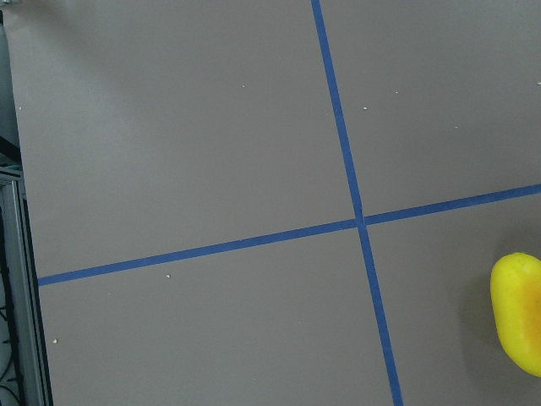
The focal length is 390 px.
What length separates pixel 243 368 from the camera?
0.443 m

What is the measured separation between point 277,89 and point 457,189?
23.3cm

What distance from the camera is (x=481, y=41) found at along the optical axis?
1.452ft

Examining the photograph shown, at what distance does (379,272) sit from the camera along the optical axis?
43.5 centimetres

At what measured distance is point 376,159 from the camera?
17.53 inches

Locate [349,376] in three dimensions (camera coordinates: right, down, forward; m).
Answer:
(0.086, 0.187, 0.429)

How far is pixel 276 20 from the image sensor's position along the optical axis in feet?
1.545

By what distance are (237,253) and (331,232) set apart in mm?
110

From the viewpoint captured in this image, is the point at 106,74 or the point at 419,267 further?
the point at 106,74

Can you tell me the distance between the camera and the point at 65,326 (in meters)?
0.470

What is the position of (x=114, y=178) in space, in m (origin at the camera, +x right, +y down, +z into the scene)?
(-0.190, -0.033, 0.478)

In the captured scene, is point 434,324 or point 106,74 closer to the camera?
point 434,324

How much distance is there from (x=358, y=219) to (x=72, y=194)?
346 mm

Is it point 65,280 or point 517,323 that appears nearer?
point 517,323

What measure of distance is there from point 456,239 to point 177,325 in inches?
12.86

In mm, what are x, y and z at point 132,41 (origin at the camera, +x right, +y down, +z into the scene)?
(-173, -204, 489)

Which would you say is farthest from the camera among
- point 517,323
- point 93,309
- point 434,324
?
point 93,309

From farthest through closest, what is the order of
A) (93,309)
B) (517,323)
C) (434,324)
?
(93,309) → (434,324) → (517,323)

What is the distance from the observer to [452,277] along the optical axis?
42.7 centimetres

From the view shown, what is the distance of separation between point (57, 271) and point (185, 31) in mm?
331

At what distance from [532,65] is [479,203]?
16.6cm

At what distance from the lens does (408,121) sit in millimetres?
444

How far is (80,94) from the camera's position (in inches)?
19.34
